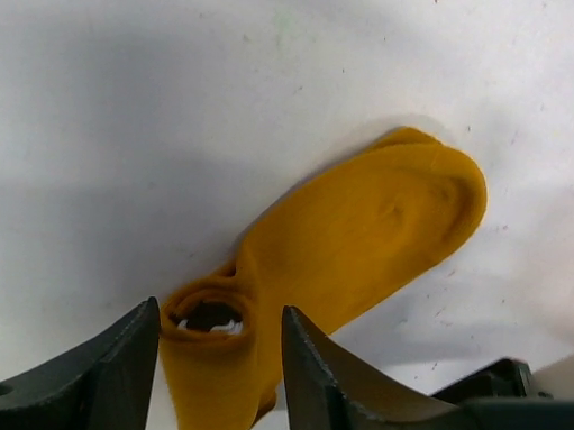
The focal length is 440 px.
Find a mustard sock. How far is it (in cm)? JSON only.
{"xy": [377, 219], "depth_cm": 19.4}
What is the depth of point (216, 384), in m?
0.169
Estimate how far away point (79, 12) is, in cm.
11.6
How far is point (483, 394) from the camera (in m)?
0.162
